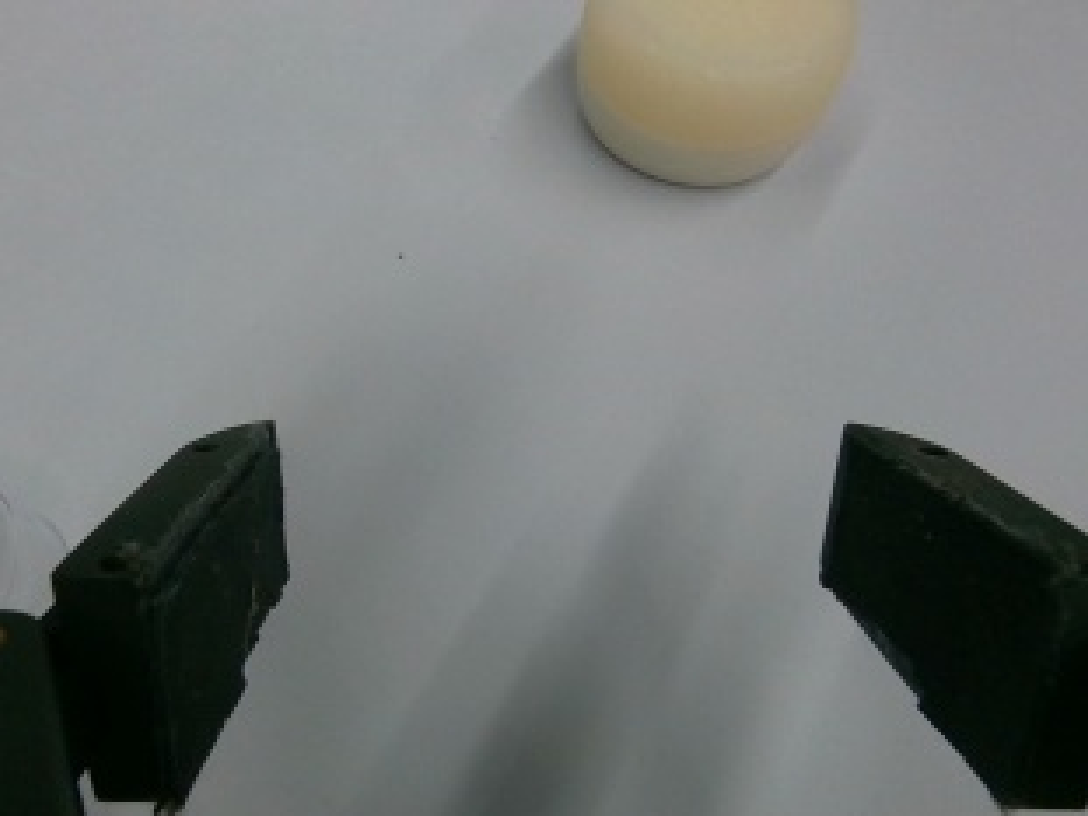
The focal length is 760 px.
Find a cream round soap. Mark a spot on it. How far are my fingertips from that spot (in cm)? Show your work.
Where the fingertips would meet: at (554, 471), depth ≈ 11.4 cm
Cream round soap: at (718, 85), depth ≈ 17.1 cm
Forward = object depth − fingertip depth = 17.1 − 11.4 = 5.7 cm
Right of the fingertips ≈ 4.2 cm
Down from the fingertips ≈ -8.3 cm
Straight-line distance = √(forward² + right² + down²) = √(5.7² + 4.2² + (-8.3)²) = 10.9 cm
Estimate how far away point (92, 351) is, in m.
0.181
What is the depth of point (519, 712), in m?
0.148
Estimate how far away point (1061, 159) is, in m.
0.202
